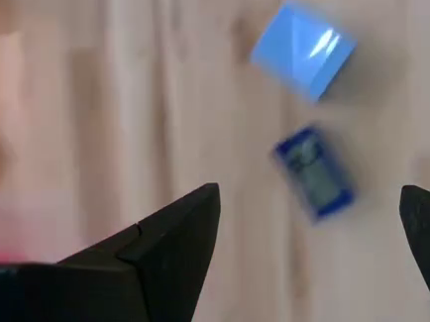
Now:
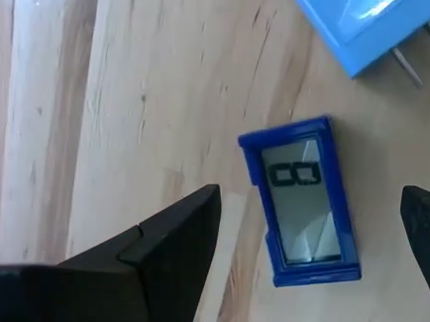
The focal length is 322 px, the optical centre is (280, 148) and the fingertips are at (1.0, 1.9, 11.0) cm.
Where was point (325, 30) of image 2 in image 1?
[296, 85]
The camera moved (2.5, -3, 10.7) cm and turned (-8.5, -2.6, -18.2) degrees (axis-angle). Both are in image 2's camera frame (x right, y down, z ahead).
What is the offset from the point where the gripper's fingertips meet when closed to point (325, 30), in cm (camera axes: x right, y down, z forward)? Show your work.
In image 1: (296, 85)
Lens distortion: small, but the parallax is too slight for a reliable depth
Depth by eye: about 9.9 cm
Right of the camera = (x - centre x) * depth / focal length = (325 - 280) * 9.9 / 322 = 1.4 cm
Down from the camera = (y - centre y) * depth / focal length = (30 - 148) * 9.9 / 322 = -3.6 cm
Offset = (right, down, depth) - fingertips = (1.4, -3.6, 9.9) - (1.0, 1.9, 11.0) = (0.4, -5.5, -1.1) cm
Would the fingertips close on that exact spot? no
